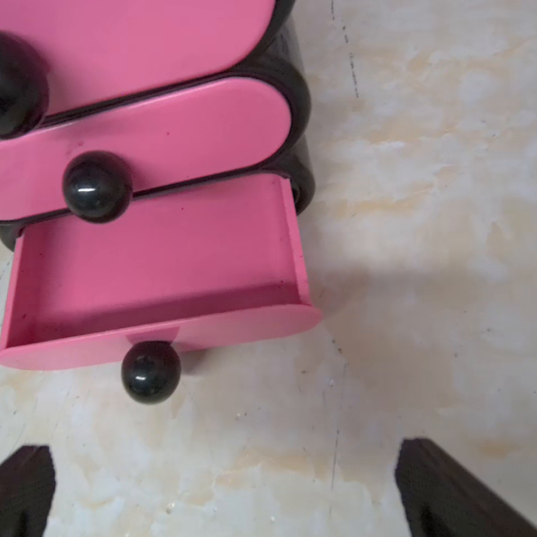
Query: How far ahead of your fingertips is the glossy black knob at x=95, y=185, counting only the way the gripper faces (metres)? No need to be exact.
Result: 0.10 metres
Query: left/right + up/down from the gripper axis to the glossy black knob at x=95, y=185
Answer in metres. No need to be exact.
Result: left: 0.06 metres, then up: 0.04 metres
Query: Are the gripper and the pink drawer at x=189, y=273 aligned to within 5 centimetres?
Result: yes
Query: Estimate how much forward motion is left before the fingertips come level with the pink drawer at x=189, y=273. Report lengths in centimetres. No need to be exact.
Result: 14 centimetres
